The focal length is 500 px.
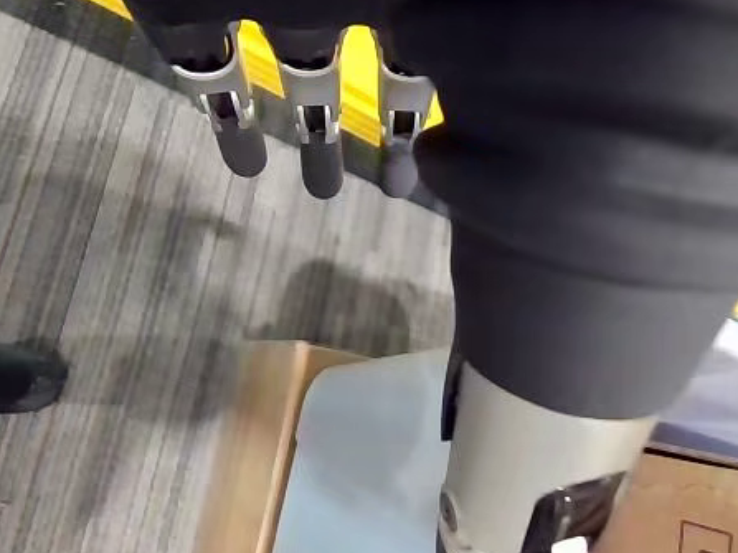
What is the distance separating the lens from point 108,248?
0.54 meters

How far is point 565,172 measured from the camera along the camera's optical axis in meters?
0.05

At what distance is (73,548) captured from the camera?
516 mm

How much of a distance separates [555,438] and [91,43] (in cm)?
63.5

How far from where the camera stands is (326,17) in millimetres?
78

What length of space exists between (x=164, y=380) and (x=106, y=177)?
0.22 meters

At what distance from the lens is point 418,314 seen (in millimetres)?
709

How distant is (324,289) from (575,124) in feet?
1.97

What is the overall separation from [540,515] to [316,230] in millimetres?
585

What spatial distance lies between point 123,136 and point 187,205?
3.71 inches

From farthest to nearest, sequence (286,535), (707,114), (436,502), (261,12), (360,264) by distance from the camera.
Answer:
(360,264) → (286,535) → (436,502) → (261,12) → (707,114)

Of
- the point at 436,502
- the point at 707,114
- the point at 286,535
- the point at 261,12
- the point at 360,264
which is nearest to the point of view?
the point at 707,114

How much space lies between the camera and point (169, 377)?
0.56 m

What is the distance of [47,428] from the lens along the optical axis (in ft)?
1.69

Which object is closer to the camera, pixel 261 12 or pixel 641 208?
pixel 641 208

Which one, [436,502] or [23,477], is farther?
[23,477]

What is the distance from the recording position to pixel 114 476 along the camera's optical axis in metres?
0.54

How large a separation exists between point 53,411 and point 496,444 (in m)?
0.56

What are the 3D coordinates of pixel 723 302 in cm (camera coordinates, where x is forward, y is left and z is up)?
(5.8, -4.4, -0.3)

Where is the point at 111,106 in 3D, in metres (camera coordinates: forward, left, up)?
(0.553, 0.273, 0.181)

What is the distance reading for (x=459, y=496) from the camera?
0.09 meters

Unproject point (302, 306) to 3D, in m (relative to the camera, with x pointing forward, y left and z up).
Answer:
(0.631, 0.083, -0.037)

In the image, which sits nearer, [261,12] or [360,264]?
[261,12]
